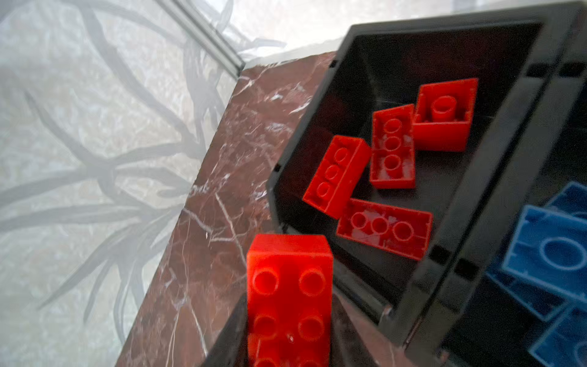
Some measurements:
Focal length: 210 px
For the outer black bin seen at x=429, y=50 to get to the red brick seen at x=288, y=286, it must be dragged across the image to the left.
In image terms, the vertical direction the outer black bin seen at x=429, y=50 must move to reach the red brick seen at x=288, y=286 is down.
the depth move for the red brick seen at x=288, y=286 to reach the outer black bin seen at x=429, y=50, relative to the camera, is farther
